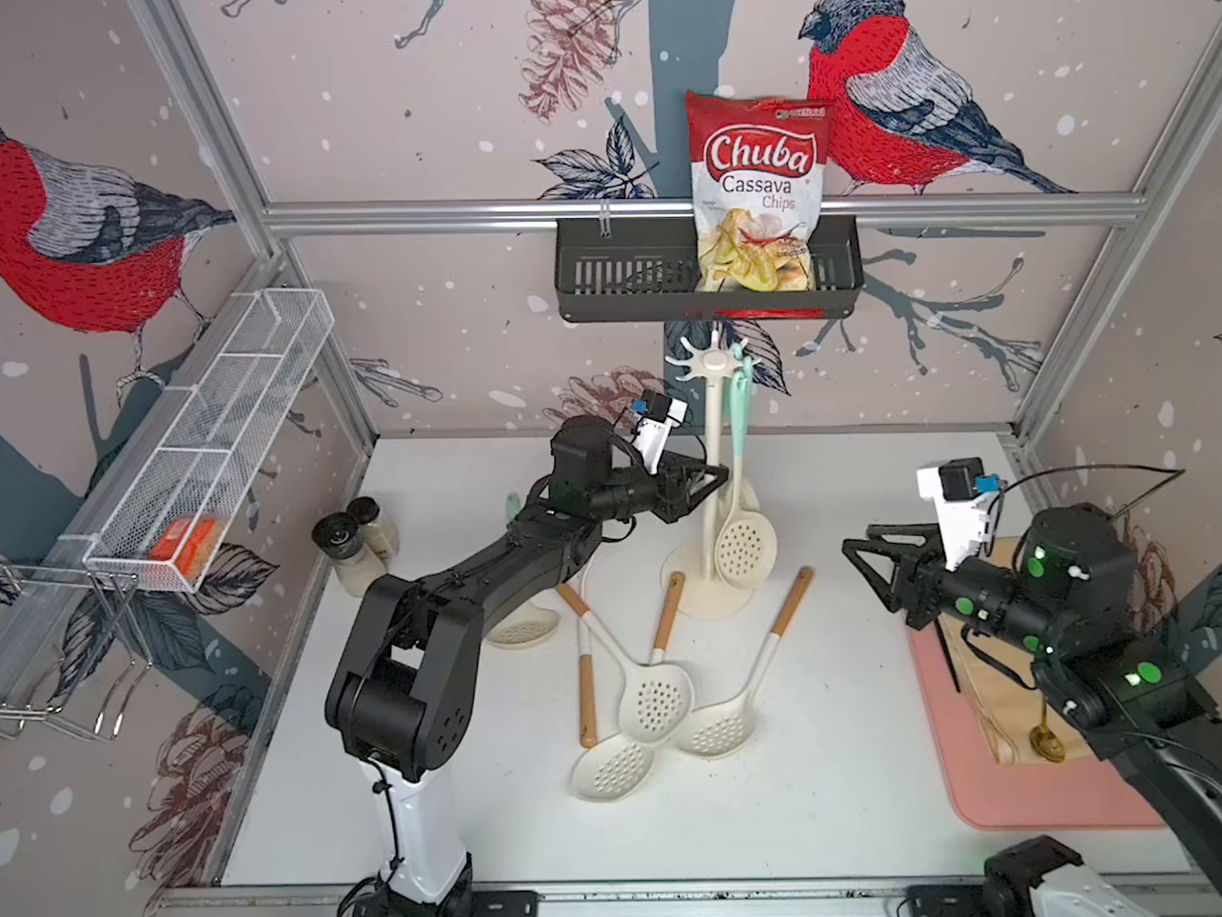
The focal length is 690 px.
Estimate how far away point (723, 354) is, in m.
0.75
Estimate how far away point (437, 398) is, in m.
1.23
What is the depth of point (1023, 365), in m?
1.21
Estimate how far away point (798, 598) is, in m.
1.00
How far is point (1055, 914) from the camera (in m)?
0.61
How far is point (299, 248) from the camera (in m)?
1.00
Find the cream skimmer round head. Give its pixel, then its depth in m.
(620, 767), 0.848 m
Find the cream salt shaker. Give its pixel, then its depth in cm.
(381, 543), 102.7 cm
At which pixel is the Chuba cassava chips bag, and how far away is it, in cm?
(759, 165), 83.0 cm
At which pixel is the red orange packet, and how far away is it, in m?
(189, 544), 0.668 m
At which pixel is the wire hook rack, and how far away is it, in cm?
(25, 645), 57.3 cm
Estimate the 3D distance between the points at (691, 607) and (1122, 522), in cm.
65.2
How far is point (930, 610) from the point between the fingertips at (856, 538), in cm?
10.5
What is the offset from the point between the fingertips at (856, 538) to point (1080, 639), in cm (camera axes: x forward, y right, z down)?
-16.7, 12.2, 6.4
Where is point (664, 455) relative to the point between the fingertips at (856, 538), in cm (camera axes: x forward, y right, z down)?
11.0, -18.9, -8.7
